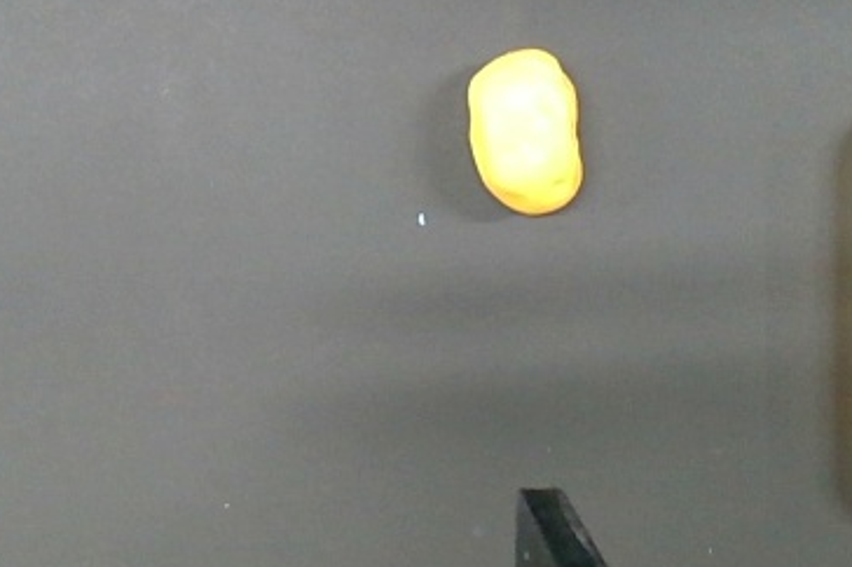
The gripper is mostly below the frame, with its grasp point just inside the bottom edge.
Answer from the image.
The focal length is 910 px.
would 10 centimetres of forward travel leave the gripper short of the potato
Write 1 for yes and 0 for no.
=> 1
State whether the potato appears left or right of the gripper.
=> right
